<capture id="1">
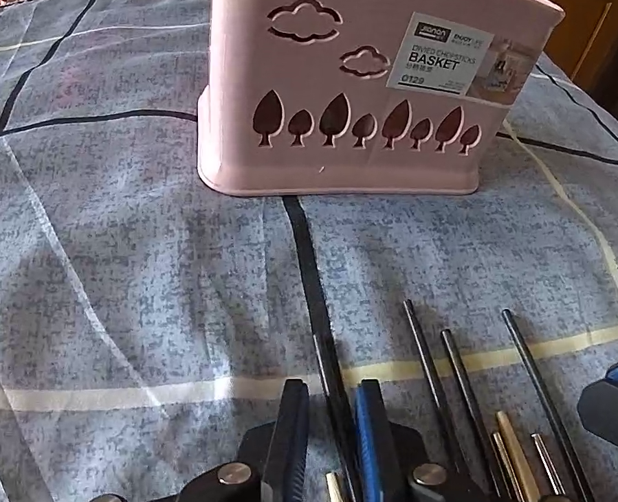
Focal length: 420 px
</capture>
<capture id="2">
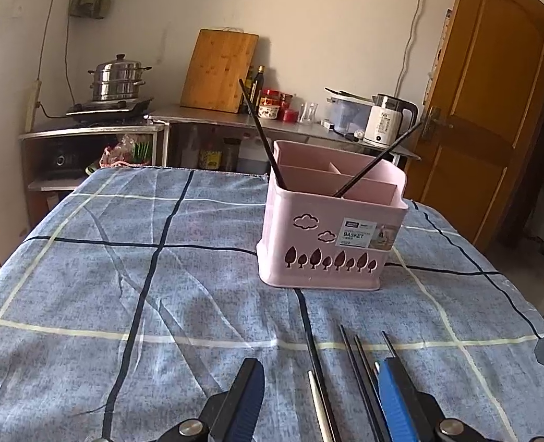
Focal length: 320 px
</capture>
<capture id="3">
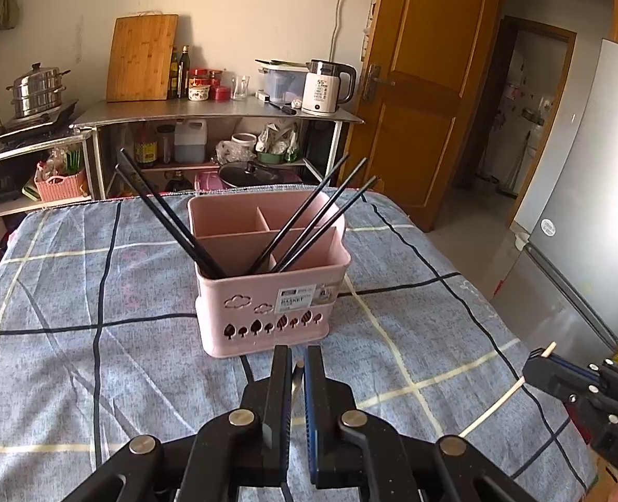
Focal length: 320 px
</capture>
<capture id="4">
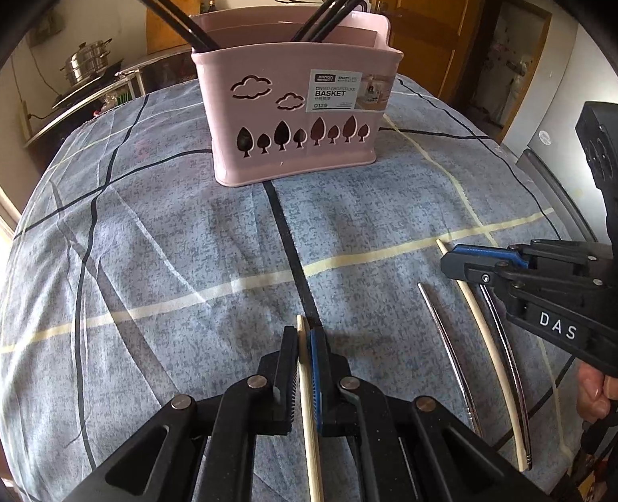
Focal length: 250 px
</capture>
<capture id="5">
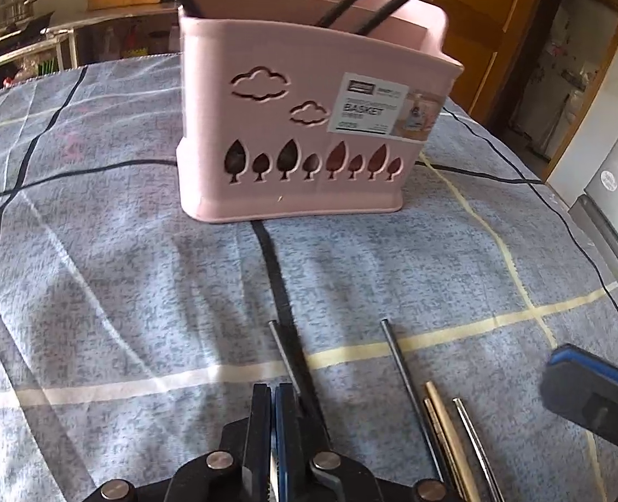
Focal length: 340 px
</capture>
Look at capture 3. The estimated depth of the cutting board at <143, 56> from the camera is 113.7 cm.
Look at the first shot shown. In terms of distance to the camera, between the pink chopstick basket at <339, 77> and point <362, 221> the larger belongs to point <362, 221>.
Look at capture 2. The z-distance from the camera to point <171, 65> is 152.8 cm.
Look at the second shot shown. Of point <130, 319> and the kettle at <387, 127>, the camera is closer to point <130, 319>.
